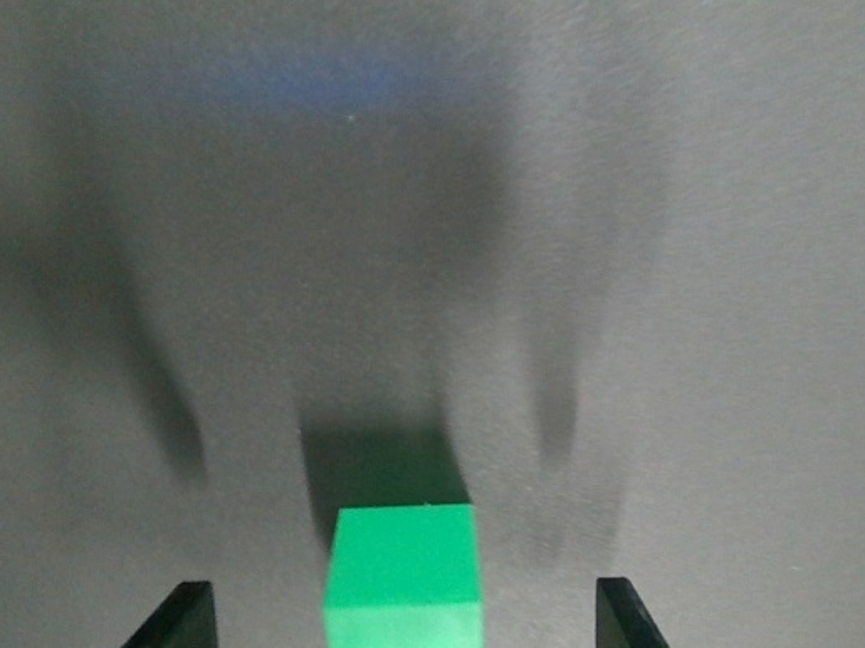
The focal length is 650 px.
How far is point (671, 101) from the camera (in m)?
0.126
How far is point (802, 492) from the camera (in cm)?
16.9
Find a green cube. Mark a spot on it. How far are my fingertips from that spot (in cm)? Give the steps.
Where the fingertips would meet: pixel (407, 622), depth: about 16.4 cm
Green cube: pixel (403, 613), depth: about 13.6 cm
Forward = object depth - fingertip depth = 13.6 - 16.4 = -2.8 cm
Right of the fingertips: about 0.1 cm
Down from the fingertips: about -1.2 cm
Distance = sqrt(forward^2 + right^2 + down^2) = sqrt((-2.8)^2 + 0.1^2 + (-1.2)^2) = 3.0 cm
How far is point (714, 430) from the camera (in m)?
0.159
